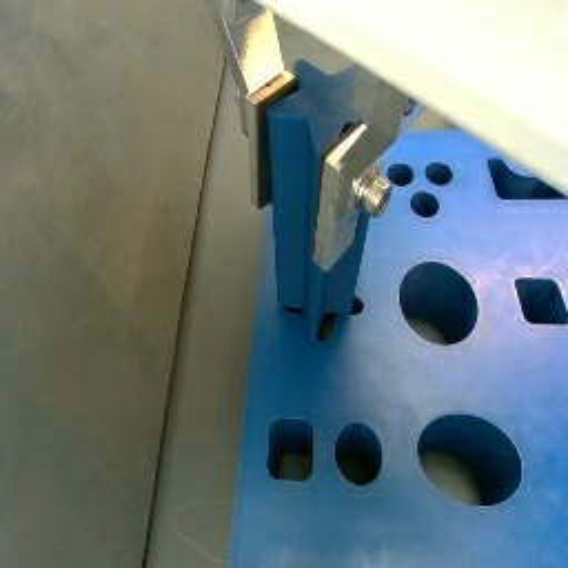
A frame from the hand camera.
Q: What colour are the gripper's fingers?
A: The gripper's fingers are silver metal.
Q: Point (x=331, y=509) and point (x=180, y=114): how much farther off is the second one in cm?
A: 18.2 centimeters
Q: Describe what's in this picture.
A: A metal gripper holds a blue star-like piece upright at a blue board with variously shaped holes, on a grey metallic surface.
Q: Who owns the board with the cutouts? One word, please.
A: Unknown
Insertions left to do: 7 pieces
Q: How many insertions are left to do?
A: 7 pieces
